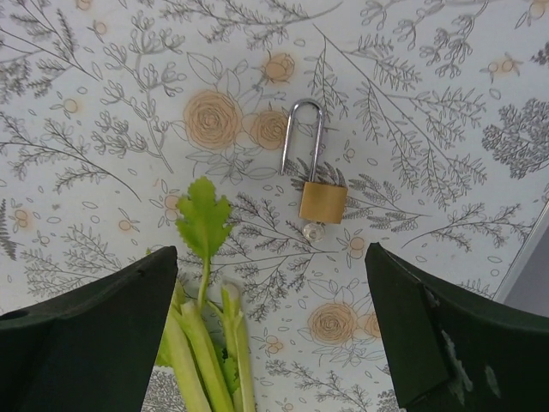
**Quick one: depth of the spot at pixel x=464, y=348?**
7.2 cm

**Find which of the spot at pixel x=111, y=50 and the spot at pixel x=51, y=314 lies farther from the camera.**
the spot at pixel x=111, y=50

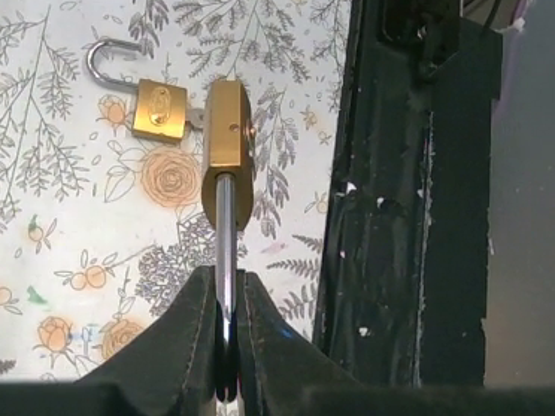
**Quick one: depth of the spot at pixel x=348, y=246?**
40.2 cm

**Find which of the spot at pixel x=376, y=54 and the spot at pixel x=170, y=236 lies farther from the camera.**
the spot at pixel x=376, y=54

